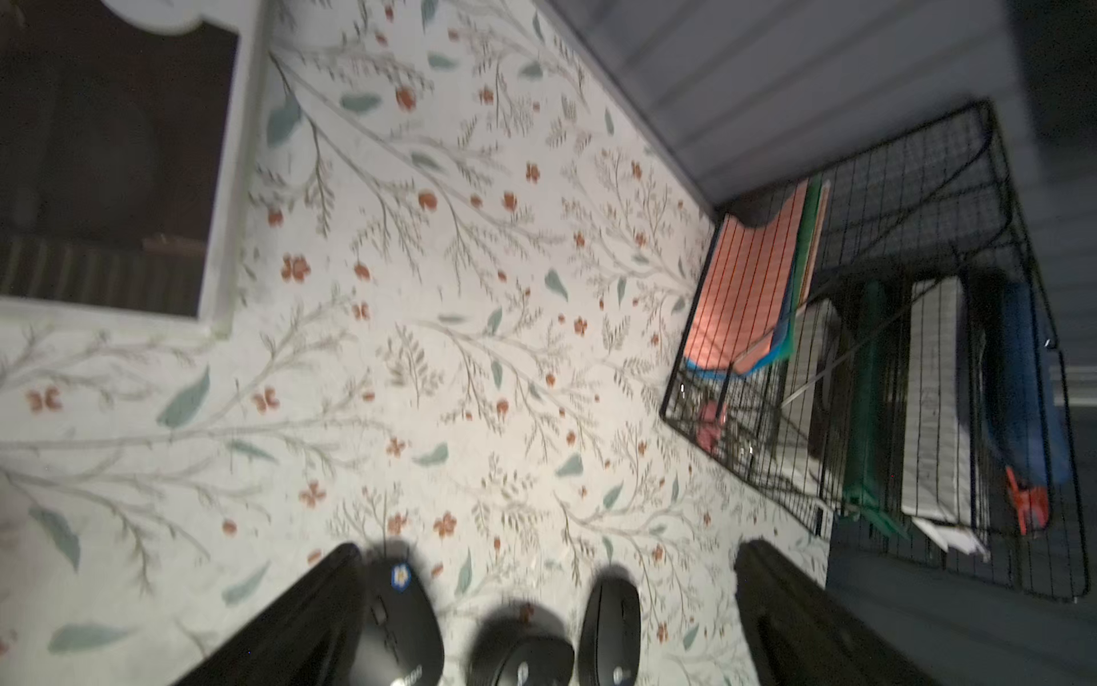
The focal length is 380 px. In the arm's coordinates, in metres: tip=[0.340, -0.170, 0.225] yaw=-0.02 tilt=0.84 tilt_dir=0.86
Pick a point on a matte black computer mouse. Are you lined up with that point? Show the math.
Matte black computer mouse: at (520, 655)
Spot straight below the gripper: (373, 459)
Error right in the picture ≈ 0.104 m
Error up in the picture ≈ -0.138 m
Picture right, in the arm's axes = (cos(yaw), sin(yaw)) = (cos(-0.02), sin(-0.02)) = (1.000, -0.020)
Picture up, in the arm's axes = (-sin(yaw), cos(yaw)) = (0.020, 1.000)
Move = error right × picture right + error up × picture up = 0.104 × (1.000, -0.020) + (-0.138) × (0.020, 1.000) = (0.101, -0.140) m
Goal = tip + move = (0.340, -0.170) + (0.101, -0.140) = (0.441, -0.310) m
Distance to move = √(0.101² + (-0.140)²) = 0.173 m
Lined up (within 0.02 m)? 0.173 ≥ 0.02, so no
